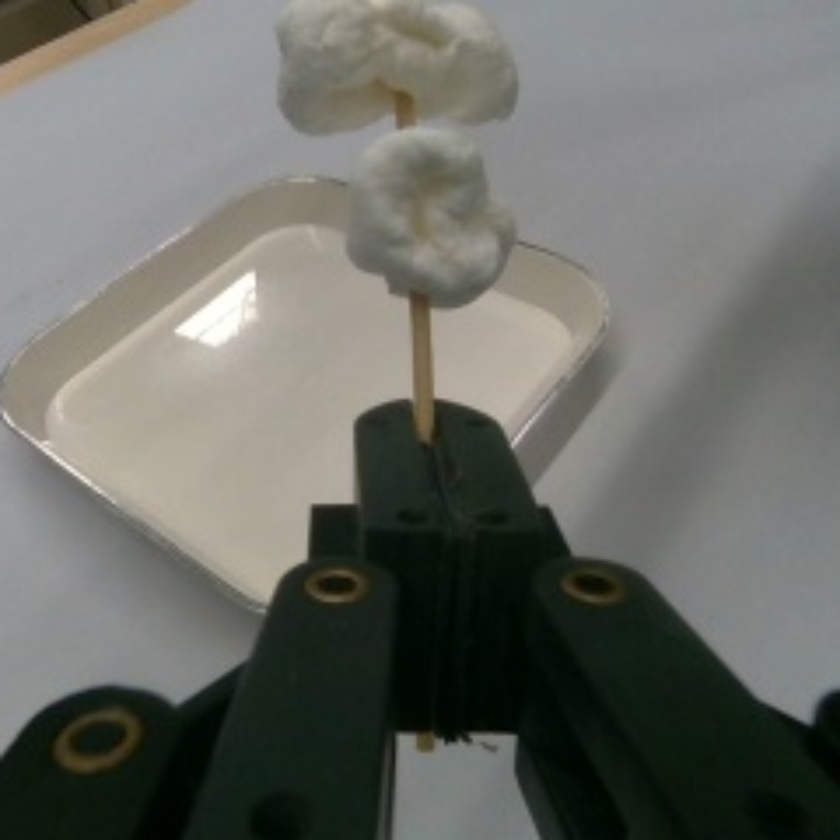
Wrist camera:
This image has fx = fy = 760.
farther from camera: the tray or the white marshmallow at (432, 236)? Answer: The tray.
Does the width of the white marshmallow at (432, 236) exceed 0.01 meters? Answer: Yes.
